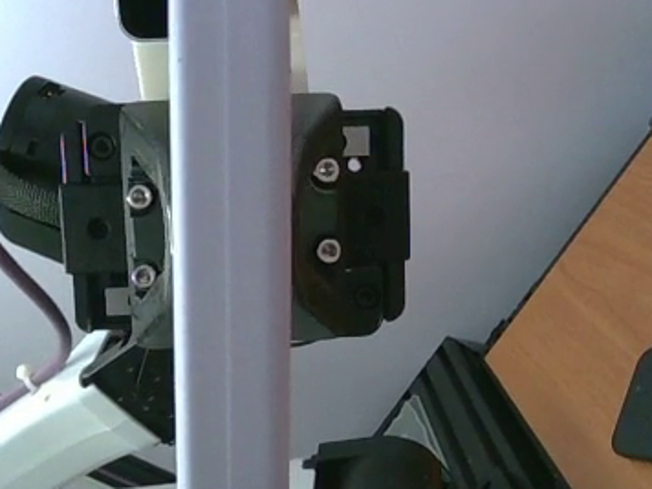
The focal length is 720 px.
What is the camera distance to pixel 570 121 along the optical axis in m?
0.671

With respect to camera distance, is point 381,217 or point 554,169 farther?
point 554,169

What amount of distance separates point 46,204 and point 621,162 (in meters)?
0.555

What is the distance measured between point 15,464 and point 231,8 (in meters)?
0.377

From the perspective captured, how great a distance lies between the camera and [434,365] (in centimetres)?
71.2

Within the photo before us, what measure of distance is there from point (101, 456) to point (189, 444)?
0.327m

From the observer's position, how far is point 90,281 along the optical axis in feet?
0.702

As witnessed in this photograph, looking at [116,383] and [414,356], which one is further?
[414,356]

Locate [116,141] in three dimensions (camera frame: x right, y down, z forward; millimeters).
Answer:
(-59, -29, 201)

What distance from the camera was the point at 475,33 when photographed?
0.643m

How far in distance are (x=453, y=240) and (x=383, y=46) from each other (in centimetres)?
18.9

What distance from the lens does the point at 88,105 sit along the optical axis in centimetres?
28.1

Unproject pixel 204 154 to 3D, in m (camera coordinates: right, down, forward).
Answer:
(-0.012, -0.009, 0.072)

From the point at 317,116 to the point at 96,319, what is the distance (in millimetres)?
92

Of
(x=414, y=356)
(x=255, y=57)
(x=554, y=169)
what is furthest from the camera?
(x=414, y=356)

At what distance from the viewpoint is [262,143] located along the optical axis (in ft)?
0.236

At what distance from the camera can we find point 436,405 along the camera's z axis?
66.8cm

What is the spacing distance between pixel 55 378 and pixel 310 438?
43.2 centimetres

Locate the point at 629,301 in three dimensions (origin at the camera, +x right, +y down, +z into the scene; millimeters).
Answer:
(205, 40, 513)

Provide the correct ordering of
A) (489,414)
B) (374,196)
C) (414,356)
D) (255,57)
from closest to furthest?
1. (255,57)
2. (374,196)
3. (489,414)
4. (414,356)

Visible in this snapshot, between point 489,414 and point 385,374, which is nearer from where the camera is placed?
point 489,414

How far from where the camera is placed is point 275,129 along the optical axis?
2.85 inches

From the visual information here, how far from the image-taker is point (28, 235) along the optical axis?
0.295 m
